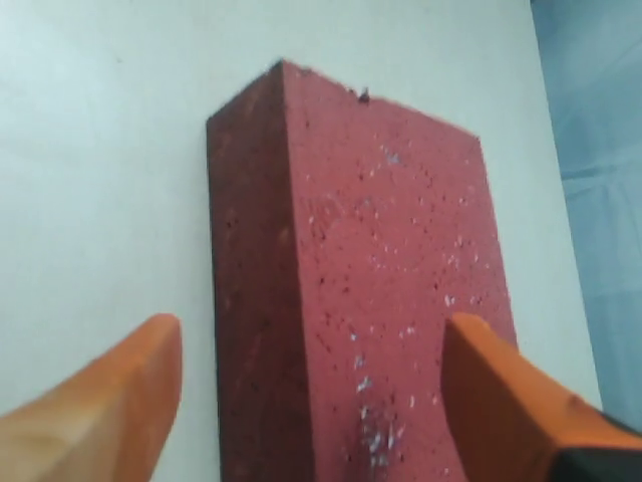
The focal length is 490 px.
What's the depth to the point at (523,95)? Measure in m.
0.412
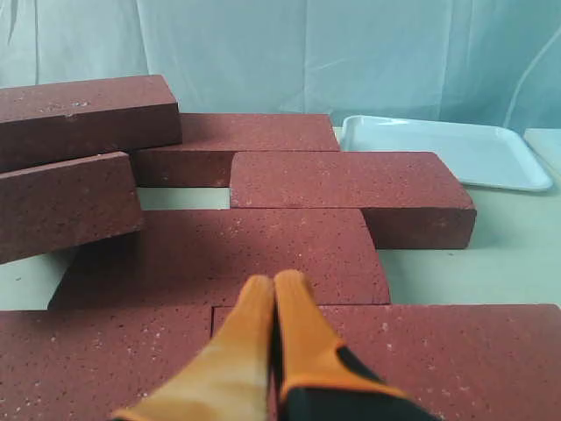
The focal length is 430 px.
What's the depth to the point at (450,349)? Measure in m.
0.265
